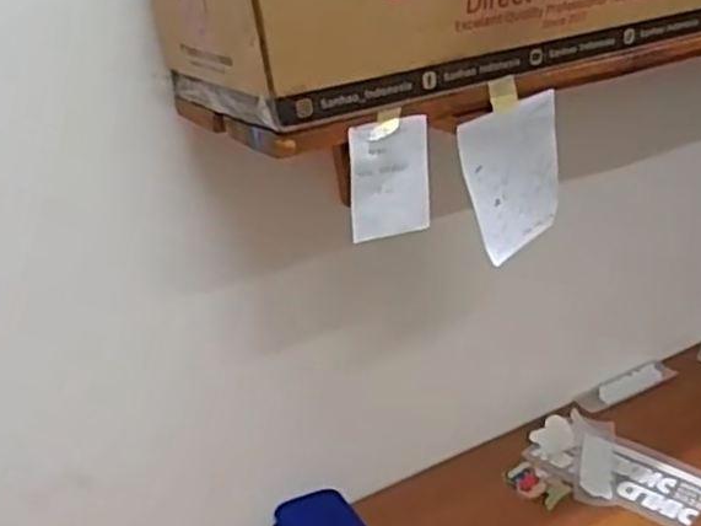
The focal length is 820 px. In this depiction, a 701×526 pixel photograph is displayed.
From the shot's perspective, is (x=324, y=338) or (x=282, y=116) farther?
(x=324, y=338)

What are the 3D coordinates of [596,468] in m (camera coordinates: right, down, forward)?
(0.379, 0.318, 1.239)

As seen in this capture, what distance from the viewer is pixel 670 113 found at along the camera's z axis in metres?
1.402

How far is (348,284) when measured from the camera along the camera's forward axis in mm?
1181

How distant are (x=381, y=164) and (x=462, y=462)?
0.710 m

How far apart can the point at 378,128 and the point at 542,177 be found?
0.202m

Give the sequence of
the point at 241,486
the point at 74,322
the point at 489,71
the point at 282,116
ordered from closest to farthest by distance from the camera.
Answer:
the point at 282,116 → the point at 489,71 → the point at 74,322 → the point at 241,486

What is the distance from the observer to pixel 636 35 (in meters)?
0.831

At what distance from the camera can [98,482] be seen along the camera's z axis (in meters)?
1.087

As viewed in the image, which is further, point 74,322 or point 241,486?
point 241,486

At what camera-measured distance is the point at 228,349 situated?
1.128 meters

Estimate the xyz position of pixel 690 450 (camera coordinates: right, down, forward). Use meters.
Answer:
(0.539, 0.297, 1.261)

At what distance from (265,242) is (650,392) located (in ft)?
2.449

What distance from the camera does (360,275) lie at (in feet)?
3.885

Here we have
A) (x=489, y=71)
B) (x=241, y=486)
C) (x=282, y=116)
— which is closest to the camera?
(x=282, y=116)

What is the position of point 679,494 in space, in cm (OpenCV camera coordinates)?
(48.3, 34.0, 116.8)

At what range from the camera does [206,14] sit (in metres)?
0.747

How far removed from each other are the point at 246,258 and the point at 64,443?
322 millimetres

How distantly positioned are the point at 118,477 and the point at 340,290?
0.383m

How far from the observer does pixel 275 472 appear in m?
1.197

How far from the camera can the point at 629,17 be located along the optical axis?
818mm

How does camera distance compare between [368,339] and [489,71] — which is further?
[368,339]

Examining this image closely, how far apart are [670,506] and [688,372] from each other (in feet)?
1.241
